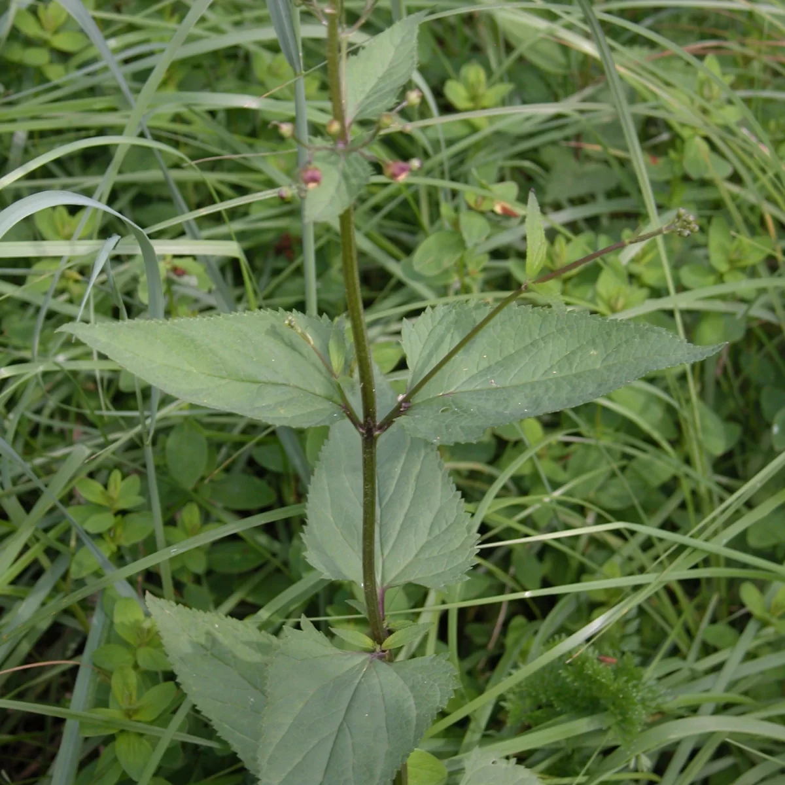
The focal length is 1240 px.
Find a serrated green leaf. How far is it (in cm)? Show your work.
Location: (525, 365)
Endpoints: (409, 381), (715, 346)
Span in the image = sqrt((715 - 409)^2 + (381 - 346)^2) = 308 px
Real span: about 7.8 cm
Distance = focal length * real span / span in the image = 1240 * 7.8 / 308 = 31.4 cm
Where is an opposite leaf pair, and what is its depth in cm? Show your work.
Location: (437, 407)
Endpoints: (65, 327), (715, 350)
Span in the image = sqrt((715 - 65)^2 + (350 - 327)^2) = 650 px
Real span: about 16.4 cm
Distance = focal length * real span / span in the image = 1240 * 16.4 / 650 = 31.3 cm
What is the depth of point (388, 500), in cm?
35.8
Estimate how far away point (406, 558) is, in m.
0.35
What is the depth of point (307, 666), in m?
0.33
